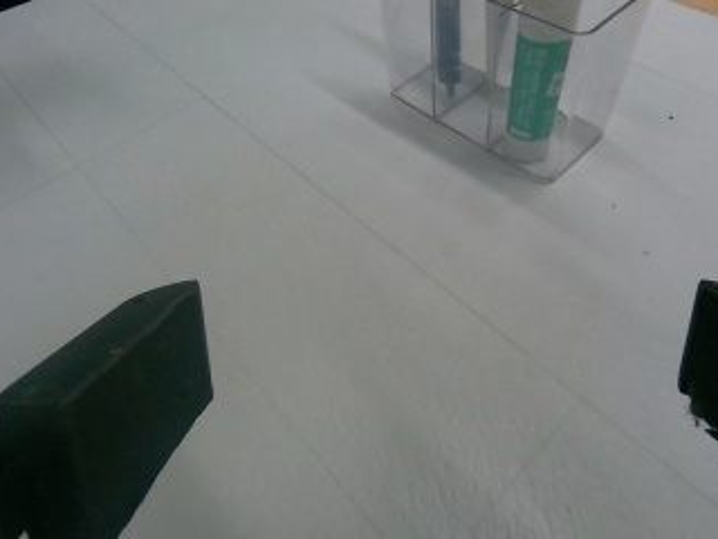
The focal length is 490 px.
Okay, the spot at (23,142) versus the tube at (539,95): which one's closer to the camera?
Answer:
tube at (539,95)
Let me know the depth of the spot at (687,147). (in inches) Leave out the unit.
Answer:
10.2
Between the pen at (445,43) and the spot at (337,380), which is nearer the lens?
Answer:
spot at (337,380)
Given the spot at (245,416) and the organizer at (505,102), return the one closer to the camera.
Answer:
spot at (245,416)
